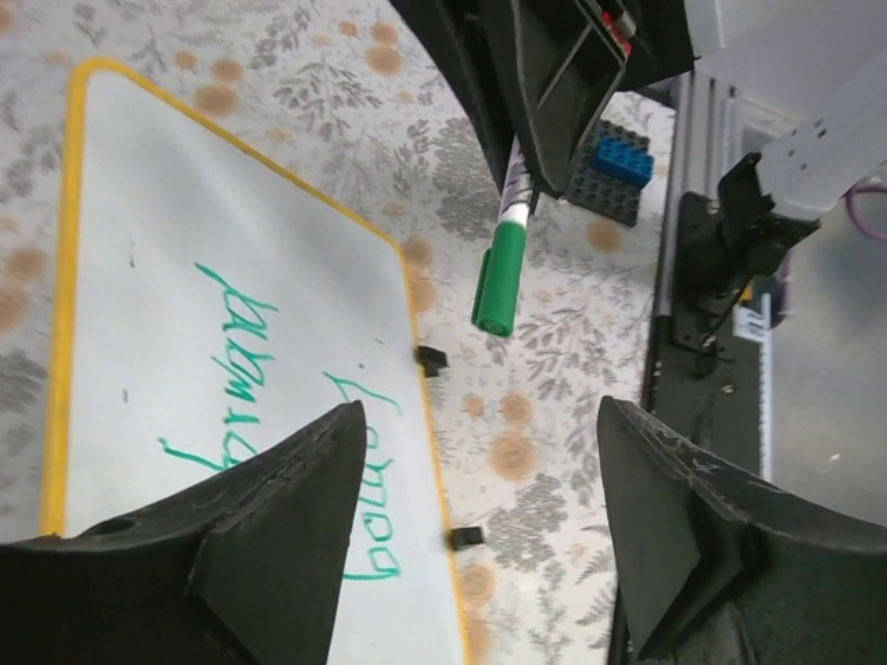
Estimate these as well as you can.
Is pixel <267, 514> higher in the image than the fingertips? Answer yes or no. No
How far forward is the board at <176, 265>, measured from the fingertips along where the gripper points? 13.3 cm
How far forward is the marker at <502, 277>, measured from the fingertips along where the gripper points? 5.4 cm
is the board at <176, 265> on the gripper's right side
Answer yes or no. No
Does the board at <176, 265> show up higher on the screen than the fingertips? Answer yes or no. Yes
